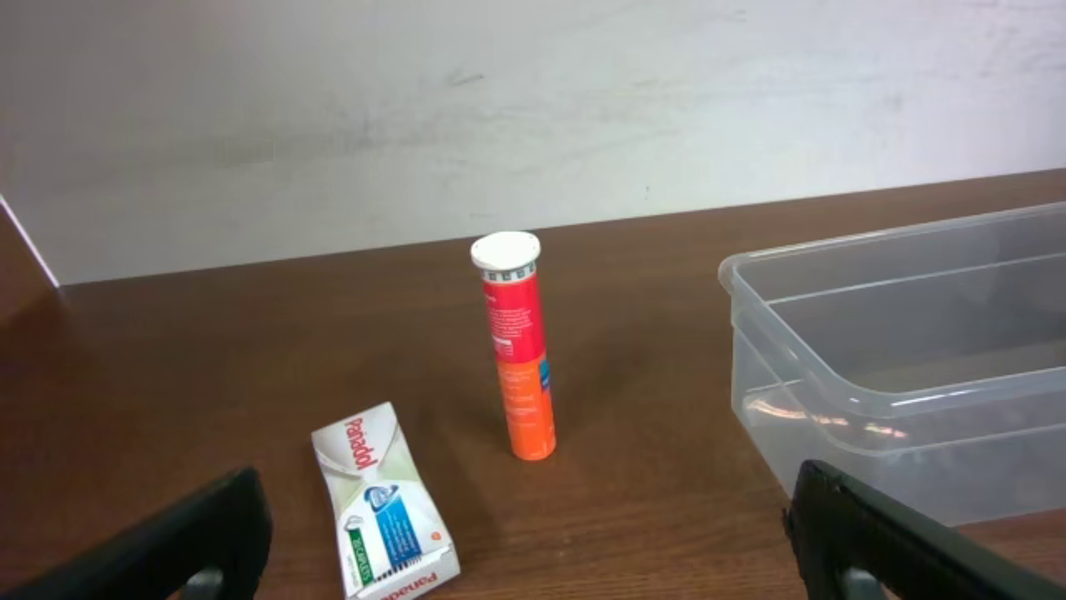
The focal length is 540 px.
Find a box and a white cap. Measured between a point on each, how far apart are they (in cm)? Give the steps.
Box: at (393, 540), depth ≈ 25.0 cm
White cap: at (505, 250), depth ≈ 26.7 cm
Offset across the image ≈ 14.5 cm
Depth offset = 26.7 - 25.0 = 1.7 cm
Total distance = sqrt(offset across the image^2 + depth offset^2) = sqrt(14.5^2 + 1.7^2) = 14.6 cm
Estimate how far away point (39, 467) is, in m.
0.370
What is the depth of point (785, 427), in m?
0.271
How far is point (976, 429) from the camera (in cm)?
21.3
